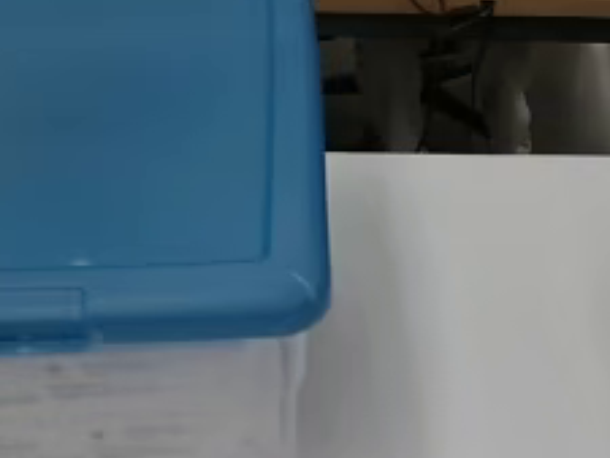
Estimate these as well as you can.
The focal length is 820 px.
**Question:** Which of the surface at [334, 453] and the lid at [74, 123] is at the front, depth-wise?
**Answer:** lid at [74, 123]

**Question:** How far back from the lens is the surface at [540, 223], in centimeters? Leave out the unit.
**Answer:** 69.4

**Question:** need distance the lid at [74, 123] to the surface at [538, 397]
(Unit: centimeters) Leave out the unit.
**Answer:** 35.1

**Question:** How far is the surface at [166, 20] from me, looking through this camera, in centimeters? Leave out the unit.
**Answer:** 54.5

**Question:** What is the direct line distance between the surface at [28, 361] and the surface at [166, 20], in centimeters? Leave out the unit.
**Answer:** 25.6

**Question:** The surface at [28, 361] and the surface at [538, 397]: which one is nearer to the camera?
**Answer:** surface at [28, 361]

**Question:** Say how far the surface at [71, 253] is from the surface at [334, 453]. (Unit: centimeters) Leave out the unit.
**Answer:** 24.4

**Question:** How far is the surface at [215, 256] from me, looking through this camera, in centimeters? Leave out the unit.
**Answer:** 37.3

